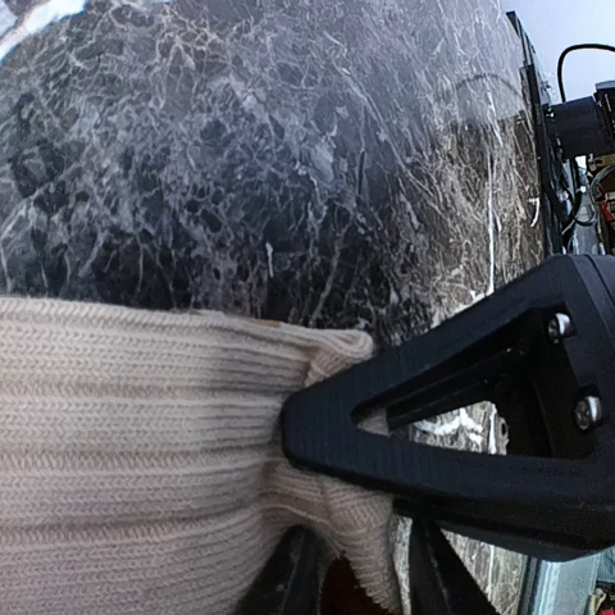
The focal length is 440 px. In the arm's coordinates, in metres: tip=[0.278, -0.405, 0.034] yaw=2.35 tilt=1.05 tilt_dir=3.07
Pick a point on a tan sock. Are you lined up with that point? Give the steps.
Tan sock: pixel (126, 483)
Where the gripper would land if lowered straight down: (304, 527)
Offset right in the picture ≈ -0.050 m
Offset up in the picture ≈ 0.019 m
Picture right, in the arm's axes = (cos(yaw), sin(yaw)) = (cos(2.35), sin(2.35)) = (-0.703, 0.711)
Picture up, in the arm's axes = (-sin(yaw), cos(yaw)) = (-0.711, -0.703)
Move = offset right × picture right + offset up × picture up = -0.050 × (-0.703, 0.711) + 0.019 × (-0.711, -0.703) = (0.022, -0.049) m
Target = tip + move = (0.278, -0.405) + (0.022, -0.049) = (0.300, -0.454) m
Length of the move = √(0.022² + (-0.049)²) = 0.054 m
Lined up (within 0.02 m)? 0.054 ≥ 0.02, so no
